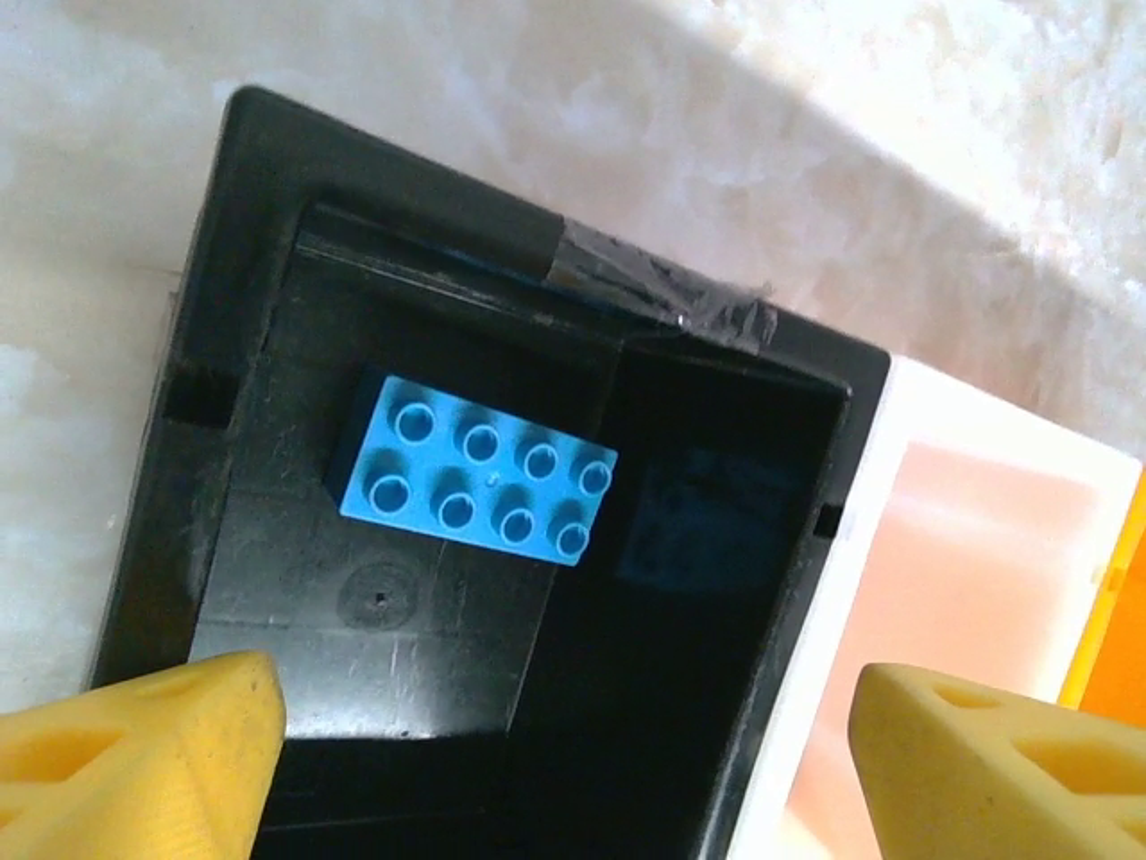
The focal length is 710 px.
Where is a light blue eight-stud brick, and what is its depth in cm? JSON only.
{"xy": [482, 472], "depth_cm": 16.0}
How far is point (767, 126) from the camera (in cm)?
20.5
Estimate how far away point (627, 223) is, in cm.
19.0
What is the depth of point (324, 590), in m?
0.169
